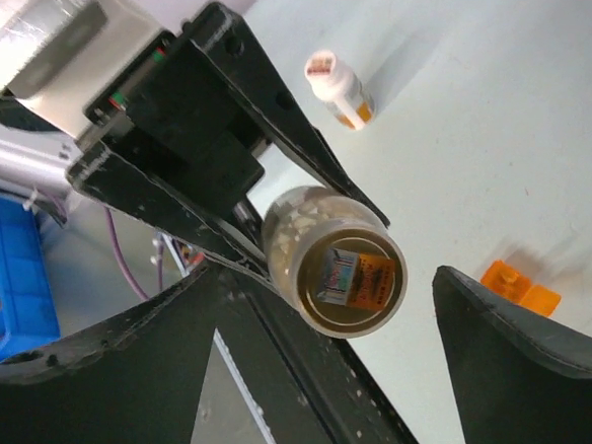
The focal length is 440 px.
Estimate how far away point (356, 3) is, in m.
0.62
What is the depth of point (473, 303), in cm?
10.7
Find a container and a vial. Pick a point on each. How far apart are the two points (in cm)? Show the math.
Container: pixel (335, 257), depth ≈ 14.1 cm
Vial: pixel (338, 87), depth ≈ 47.9 cm
Difference in the image plane ≈ 15.9 cm
Depth difference = 47.9 - 14.1 = 33.8 cm
Distance = √(difference in the image plane² + depth difference²) = √(15.9² + 33.8²) = 37.4 cm
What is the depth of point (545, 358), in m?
0.07
